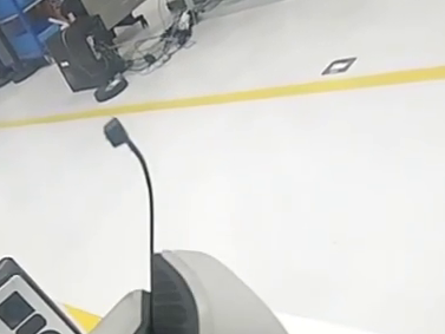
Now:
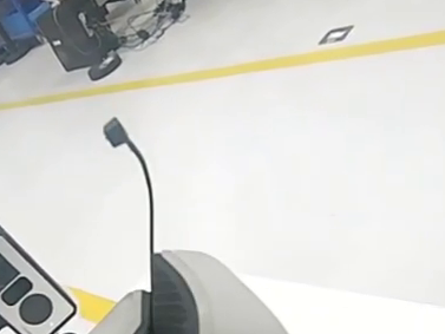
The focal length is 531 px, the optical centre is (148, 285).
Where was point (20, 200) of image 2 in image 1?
[24, 216]
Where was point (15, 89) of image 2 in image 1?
[22, 107]
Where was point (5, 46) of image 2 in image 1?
[13, 65]
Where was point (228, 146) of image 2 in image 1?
[231, 171]
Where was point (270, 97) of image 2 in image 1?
[274, 124]
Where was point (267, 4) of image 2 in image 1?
[272, 32]
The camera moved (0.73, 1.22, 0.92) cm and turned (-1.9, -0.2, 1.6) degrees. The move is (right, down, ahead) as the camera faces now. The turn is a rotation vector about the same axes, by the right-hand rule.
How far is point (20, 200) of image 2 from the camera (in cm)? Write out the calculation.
Match in image 1: (24, 216)
Lens distortion: small
Without the rotation = (24, 216) rotated by (1.9, 0.2, -1.6) degrees = (23, 202)
Parallax in x = 23 - 20 = 3 px, too small to triangulate
Estimated depth ≈ 272.6 cm
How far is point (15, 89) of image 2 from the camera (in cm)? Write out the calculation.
Match in image 1: (22, 107)
Lens distortion: small
Without the rotation = (22, 107) rotated by (1.9, 0.2, -1.6) degrees = (17, 91)
Parallax in x = 17 - 15 = 2 px, too small to triangulate
Estimated depth ≈ 418.4 cm
